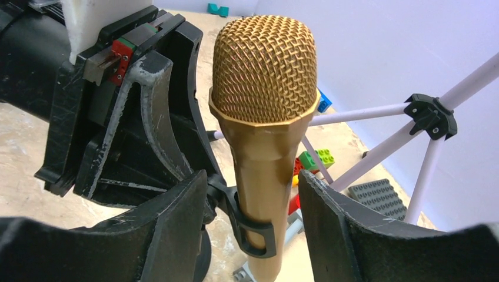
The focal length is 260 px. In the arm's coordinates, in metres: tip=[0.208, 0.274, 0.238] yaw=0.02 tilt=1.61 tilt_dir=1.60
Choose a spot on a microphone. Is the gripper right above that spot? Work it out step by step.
Microphone: pixel (264, 93)
Spot straight below the gripper: (250, 189)
Gap right in the picture ≈ -0.023 m (measured parallel to the ground, though from here the point appears right of the landing spot)
Gap up in the picture ≈ -0.006 m (measured parallel to the ground, though from here the point appears above the landing spot)
Picture right, in the arm's axes = (cos(yaw), sin(yaw)) = (cos(0.02), sin(0.02)) = (1.000, 0.020)
Picture up, in the arm's axes = (-sin(yaw), cos(yaw)) = (-0.020, 1.000)
Move = gap right * picture right + gap up * picture up = -0.023 * (1.000, 0.020) + (-0.006) * (-0.020, 1.000) = (-0.023, -0.006) m
New position = tip + move = (0.208, 0.274) + (-0.023, -0.006) = (0.185, 0.268) m
Length of the move = sqrt((-0.023)^2 + (-0.006)^2) = 0.024 m
Lined up (within 0.02 m)? 0.024 >= 0.02, so no
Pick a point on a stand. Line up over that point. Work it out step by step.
Stand: pixel (430, 111)
Spot straight below the gripper: (250, 189)
Gap right in the picture ≈ 0.204 m
Gap up in the picture ≈ 0.141 m
Picture right, in the arm's axes = (cos(yaw), sin(yaw)) = (cos(0.02), sin(0.02)) = (1.000, 0.020)
Picture up, in the arm's axes = (-sin(yaw), cos(yaw)) = (-0.020, 1.000)
Move = gap right * picture right + gap up * picture up = 0.204 * (1.000, 0.020) + 0.141 * (-0.020, 1.000) = (0.201, 0.145) m
New position = tip + move = (0.208, 0.274) + (0.201, 0.145) = (0.409, 0.419) m
Length of the move = sqrt(0.201^2 + 0.145^2) = 0.248 m
Lined up before the move (within 0.02 m)? 0.248 >= 0.02, so no
